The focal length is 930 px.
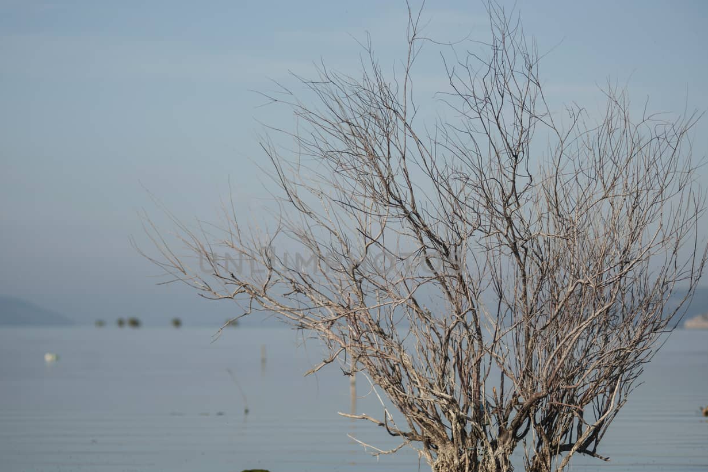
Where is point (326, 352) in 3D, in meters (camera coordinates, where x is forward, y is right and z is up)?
(12.35, -0.36, -1.55)

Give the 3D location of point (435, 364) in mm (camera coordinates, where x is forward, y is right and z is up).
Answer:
(12203, 1070, -1689)

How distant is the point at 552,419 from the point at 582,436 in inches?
17.2

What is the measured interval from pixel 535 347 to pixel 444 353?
1.17 meters

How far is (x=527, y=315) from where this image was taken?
1212 centimetres

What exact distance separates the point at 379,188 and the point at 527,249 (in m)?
2.10

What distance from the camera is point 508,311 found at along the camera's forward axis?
12450mm

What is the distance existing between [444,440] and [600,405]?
86.1 inches

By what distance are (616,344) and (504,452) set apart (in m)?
2.06

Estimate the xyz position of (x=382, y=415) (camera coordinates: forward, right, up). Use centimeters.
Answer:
(3578, 111, -691)

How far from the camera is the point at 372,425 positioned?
2829 centimetres

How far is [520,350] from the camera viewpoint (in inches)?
485

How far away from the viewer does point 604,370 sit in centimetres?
1229

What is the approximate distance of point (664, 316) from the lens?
12.6m

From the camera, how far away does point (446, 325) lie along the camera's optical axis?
12033 millimetres

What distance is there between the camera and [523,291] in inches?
480

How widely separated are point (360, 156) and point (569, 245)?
2.91 metres

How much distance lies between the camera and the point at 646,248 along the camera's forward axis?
1195cm
